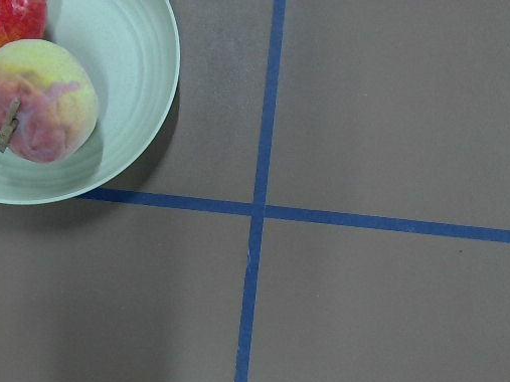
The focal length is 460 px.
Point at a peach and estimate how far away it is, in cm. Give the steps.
Location: (36, 72)
Endpoints: (11, 126), (73, 58)
Size in pixels = √((73 - 11)² + (126 - 58)²) = 92 px
Real size ≈ 6.5 cm
Distance from the camera = focal length · real size / size in pixels = 460 · 6.5 / 92 = 32.5 cm
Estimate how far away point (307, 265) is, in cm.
38.2
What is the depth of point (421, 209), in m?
0.39
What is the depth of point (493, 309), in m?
0.38
